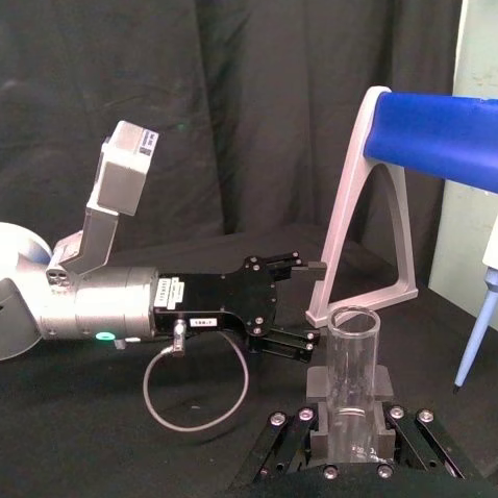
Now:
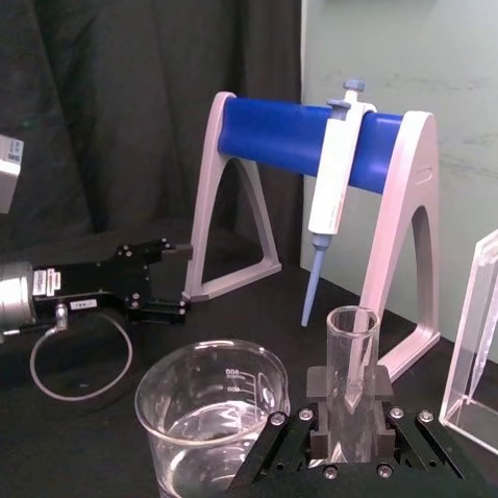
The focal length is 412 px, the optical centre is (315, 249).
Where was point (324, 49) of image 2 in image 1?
[487, 44]
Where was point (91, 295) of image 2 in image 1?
[212, 313]
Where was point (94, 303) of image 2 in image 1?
[214, 322]
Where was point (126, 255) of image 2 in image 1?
[253, 269]
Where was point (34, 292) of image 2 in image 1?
[156, 303]
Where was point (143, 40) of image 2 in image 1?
[291, 38]
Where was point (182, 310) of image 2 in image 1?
[310, 345]
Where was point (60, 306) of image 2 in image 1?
[180, 322]
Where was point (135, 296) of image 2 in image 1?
[259, 320]
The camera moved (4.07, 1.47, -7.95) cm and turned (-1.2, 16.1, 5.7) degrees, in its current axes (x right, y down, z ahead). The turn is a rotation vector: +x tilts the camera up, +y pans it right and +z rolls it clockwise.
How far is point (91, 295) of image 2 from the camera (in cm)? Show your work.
In image 1: (212, 313)
Lens distortion: small
With the camera's turn undone = (212, 313) rotated by (1.2, -16.1, -5.7) degrees = (84, 328)
Parallax in y = 328 - 295 = 33 px
Pixels from centre = 328 - 249 = 79 px
Depth = (focal length * move down - pixels from centre * move ahead) / parallax = (412 * 1.47 - 79 * (-7.95)) / 33 = (605.64 - (-628.05)) / 33 = 1233.69 / 33 = 37.4 cm
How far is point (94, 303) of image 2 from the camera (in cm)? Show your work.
In image 1: (214, 322)
Lens distortion: small
With the camera's turn undone = (214, 322) rotated by (1.2, -16.1, -5.7) degrees = (88, 338)
Parallax in y = 338 - 303 = 35 px
Pixels from centre = 338 - 249 = 89 px
Depth = (focal length * move down - pixels from centre * move ahead) / parallax = (412 * 1.47 - 89 * (-7.95)) / 35 = (605.64 - (-707.55)) / 35 = 1313.19 / 35 = 37.5 cm
